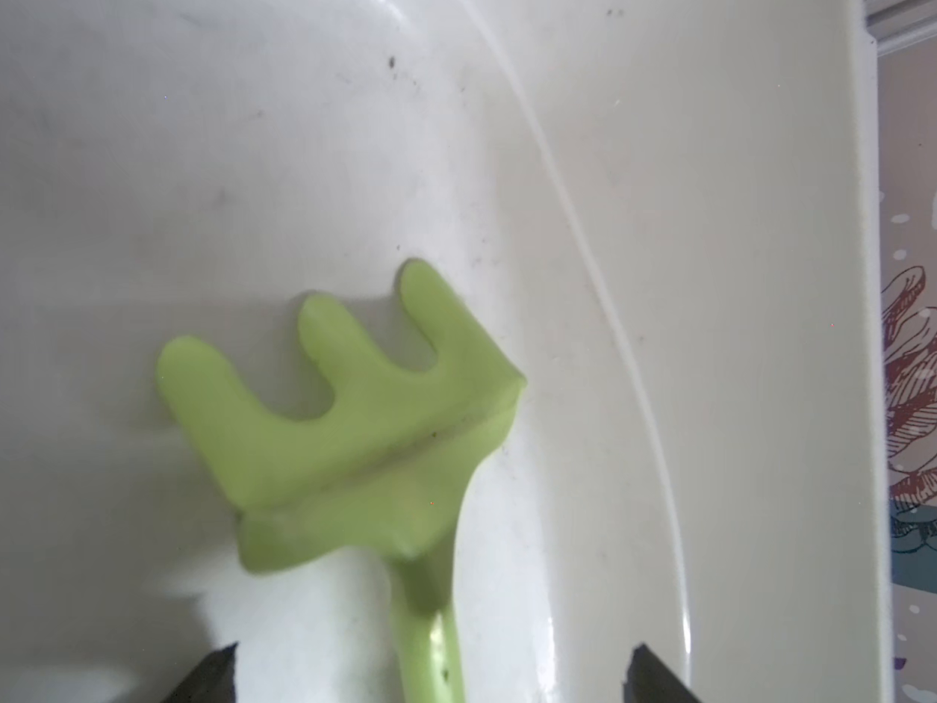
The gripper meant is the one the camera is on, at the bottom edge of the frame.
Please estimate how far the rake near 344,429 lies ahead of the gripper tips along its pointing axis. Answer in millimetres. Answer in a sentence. The rake near 344,429 lies ahead of the gripper tips, along the gripper axis, by 12 mm.
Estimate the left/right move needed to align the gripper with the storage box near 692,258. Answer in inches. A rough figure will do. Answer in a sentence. Measured left/right from the fingertips, the storage box near 692,258 sits 2 in right.
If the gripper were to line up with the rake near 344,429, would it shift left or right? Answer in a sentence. To line up with the rake near 344,429, the gripper must shift left.
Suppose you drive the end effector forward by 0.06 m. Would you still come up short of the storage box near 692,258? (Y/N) N
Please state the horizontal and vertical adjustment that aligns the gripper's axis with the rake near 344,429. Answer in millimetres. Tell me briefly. It's 15 mm left and 42 mm up.
